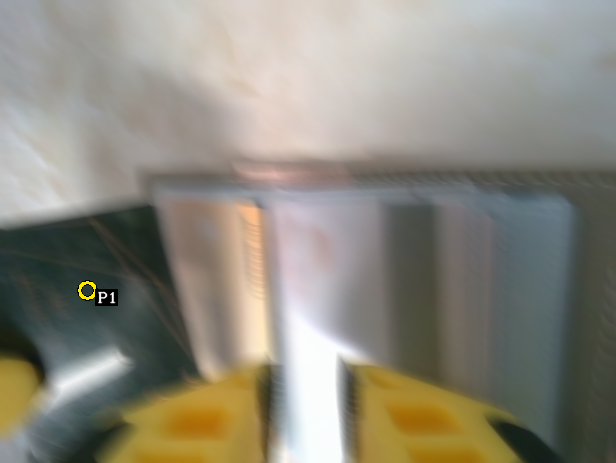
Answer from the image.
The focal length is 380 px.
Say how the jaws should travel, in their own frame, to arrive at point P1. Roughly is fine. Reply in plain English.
Roughly 7 cm left, 1 cm up and 3 cm forward.

